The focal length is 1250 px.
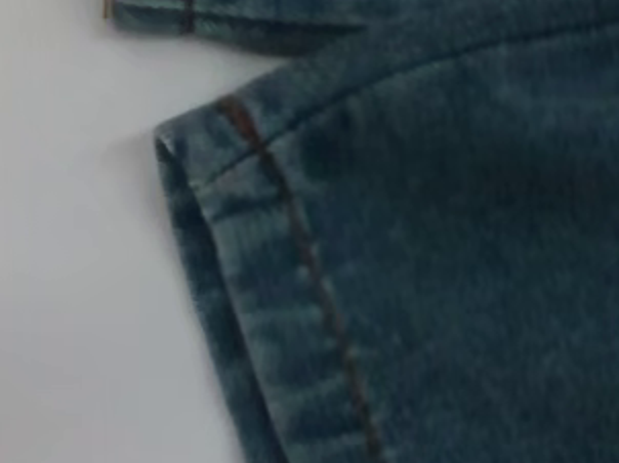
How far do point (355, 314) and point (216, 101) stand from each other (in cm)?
5.1

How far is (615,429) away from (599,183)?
4.7 cm

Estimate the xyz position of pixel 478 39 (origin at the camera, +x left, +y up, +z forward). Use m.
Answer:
(-0.033, 0.037, 0.242)

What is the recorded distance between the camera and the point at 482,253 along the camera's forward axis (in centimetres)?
24.2

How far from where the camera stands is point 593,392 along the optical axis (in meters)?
0.233

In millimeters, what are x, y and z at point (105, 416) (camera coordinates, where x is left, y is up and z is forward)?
(40, -36, 243)

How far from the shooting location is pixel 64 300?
250 mm

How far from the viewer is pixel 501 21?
24.2 centimetres

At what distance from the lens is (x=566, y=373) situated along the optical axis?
0.770 feet

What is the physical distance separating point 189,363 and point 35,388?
0.100 feet

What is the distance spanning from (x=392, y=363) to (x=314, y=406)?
17 mm

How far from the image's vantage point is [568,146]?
0.780 ft

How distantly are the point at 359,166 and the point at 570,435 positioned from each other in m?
0.066

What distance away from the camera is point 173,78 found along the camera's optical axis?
262 mm

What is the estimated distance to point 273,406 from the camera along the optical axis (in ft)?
0.780

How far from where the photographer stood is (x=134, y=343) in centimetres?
24.7

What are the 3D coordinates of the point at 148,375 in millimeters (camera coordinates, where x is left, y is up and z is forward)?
(32, -28, 244)

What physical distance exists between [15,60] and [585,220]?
0.122 meters
